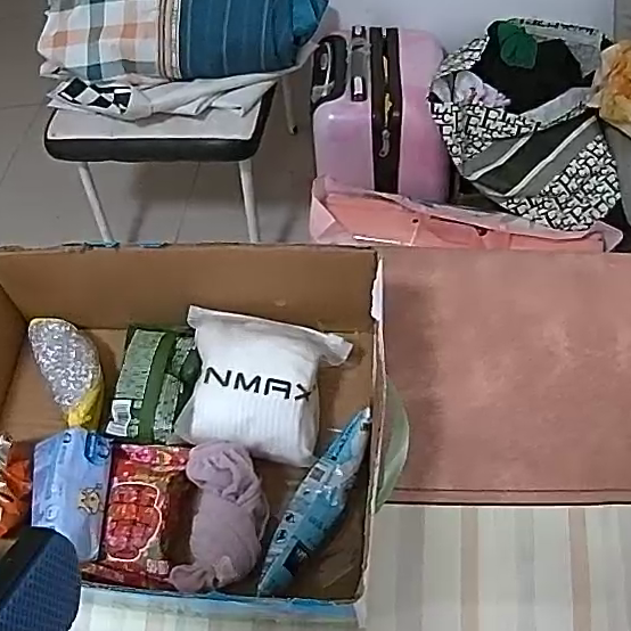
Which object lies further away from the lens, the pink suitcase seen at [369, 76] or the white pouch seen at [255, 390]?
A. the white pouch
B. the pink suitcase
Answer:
B
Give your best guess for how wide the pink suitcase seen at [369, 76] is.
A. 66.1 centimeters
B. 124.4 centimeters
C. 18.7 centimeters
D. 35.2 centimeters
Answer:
C
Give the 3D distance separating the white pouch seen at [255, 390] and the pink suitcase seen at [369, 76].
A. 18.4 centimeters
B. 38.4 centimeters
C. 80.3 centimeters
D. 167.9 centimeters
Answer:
C
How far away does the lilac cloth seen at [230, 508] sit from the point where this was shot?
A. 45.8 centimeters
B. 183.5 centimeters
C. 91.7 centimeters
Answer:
A
